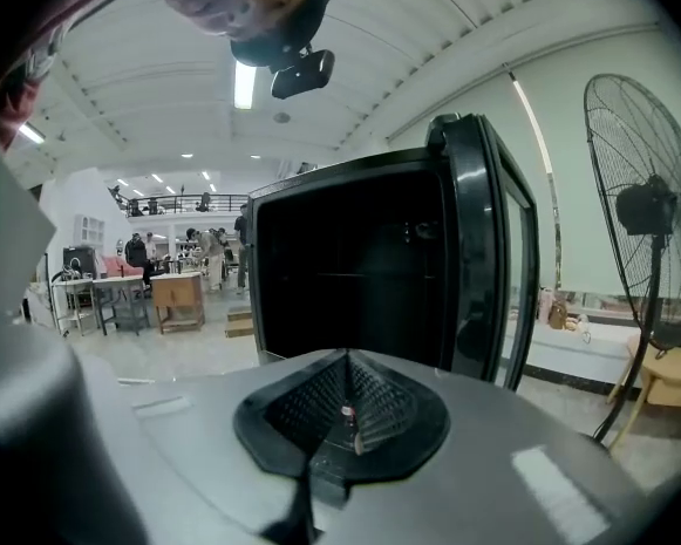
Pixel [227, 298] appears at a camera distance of 2851 millimetres.
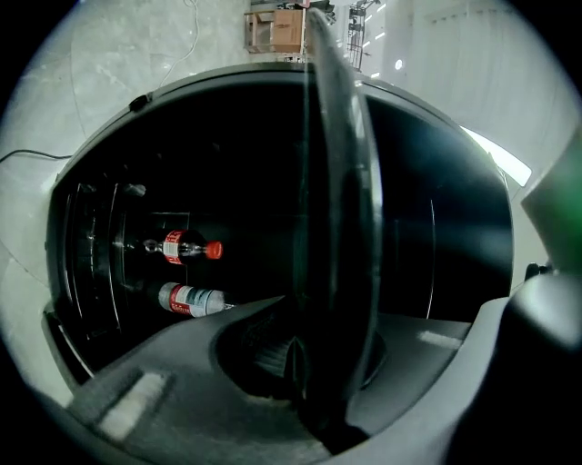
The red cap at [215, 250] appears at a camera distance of 201 millimetres.
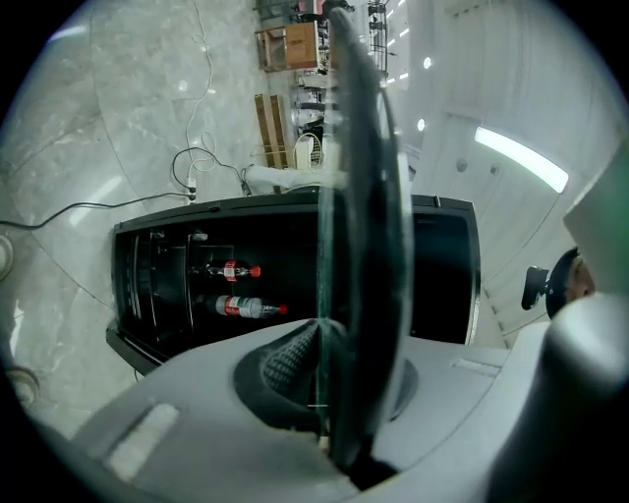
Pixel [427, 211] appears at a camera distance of 211 millimetres.
